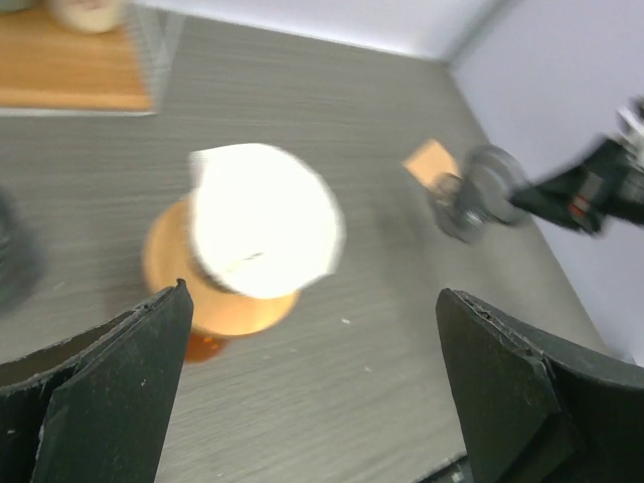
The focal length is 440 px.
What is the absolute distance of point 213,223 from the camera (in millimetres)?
251

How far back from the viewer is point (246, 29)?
2.319ft

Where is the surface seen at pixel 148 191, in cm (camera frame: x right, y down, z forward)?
(-19.5, -5.6, 48.9)

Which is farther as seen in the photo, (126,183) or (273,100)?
(273,100)

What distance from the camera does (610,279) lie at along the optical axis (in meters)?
0.792

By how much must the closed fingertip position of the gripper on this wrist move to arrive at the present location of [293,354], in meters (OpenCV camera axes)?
(-0.030, 0.106, 0.330)

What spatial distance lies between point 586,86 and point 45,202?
875 millimetres

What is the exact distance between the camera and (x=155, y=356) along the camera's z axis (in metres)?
0.114

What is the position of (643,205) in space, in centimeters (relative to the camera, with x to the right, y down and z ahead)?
(32.5, -3.6, 43.3)

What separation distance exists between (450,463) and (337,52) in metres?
0.688

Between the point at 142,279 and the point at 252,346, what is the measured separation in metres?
0.132

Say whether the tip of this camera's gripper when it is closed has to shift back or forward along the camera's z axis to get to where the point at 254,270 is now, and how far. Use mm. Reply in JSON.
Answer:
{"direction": "forward", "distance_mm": 105}

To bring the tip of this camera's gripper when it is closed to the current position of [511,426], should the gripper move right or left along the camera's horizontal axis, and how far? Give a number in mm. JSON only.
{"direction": "right", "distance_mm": 43}

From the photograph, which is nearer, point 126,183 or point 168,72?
point 126,183

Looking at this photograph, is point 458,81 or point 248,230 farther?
point 458,81

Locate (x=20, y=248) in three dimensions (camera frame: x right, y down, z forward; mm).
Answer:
(-279, 6, 400)

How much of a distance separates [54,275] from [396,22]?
778 mm

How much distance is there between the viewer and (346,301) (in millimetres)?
547

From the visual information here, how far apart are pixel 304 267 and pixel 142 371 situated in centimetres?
17.3

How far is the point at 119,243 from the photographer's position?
446 millimetres

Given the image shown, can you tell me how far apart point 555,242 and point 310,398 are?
639mm

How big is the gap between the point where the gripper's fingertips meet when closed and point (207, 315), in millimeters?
179

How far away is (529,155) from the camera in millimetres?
890

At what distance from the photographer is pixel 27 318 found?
37.7 centimetres

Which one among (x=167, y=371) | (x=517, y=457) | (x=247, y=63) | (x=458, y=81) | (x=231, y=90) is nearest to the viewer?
(x=517, y=457)

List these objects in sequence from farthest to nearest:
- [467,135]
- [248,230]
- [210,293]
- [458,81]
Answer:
[458,81], [467,135], [210,293], [248,230]

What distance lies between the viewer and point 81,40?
0.526 metres
